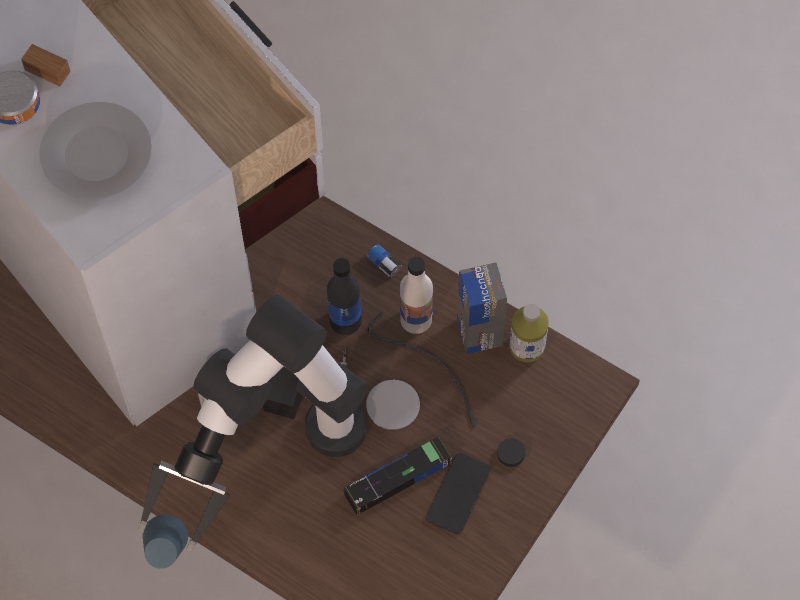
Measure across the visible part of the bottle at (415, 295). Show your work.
Physical size ≈ 5.8 cm
Edge pixels: (400, 295), (432, 295)
Apparent size = 432 − 400 = 32 px
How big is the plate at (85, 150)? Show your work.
Physical size ≈ 17.4 cm
Edge pixels: (40, 150), (150, 150)
Apparent size = 150 − 40 = 110 px
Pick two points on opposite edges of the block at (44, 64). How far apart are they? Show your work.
Physical size ≈ 7.6 cm
Edge pixels: (24, 55), (67, 75)
Apparent size = √((67 − 24)² + (75 − 55)²) = 47 px
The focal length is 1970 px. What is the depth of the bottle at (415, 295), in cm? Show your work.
Distance from the camera = focal length × physical size / apparent size = 1970 × 5.8 / 32 = 357.1 cm
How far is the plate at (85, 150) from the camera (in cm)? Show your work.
Distance from the camera = focal length × physical size / apparent size = 1970 × 17.4 / 110 = 311.6 cm
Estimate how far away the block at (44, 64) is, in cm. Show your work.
Distance from the camera = focal length × physical size / apparent size = 1970 × 7.6 / 47 = 318.6 cm
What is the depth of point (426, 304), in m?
3.59
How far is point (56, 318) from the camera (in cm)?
360.2
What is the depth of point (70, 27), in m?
3.23
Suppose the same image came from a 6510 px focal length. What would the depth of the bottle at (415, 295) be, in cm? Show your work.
Distance from the camera = focal length × physical size / apparent size = 6510 × 5.8 / 32 = 1179.9 cm
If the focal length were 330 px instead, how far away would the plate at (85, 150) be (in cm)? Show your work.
Distance from the camera = focal length × physical size / apparent size = 330 × 17.4 / 110 = 52.2 cm
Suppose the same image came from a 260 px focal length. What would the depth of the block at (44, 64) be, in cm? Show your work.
Distance from the camera = focal length × physical size / apparent size = 260 × 7.6 / 47 = 42.0 cm
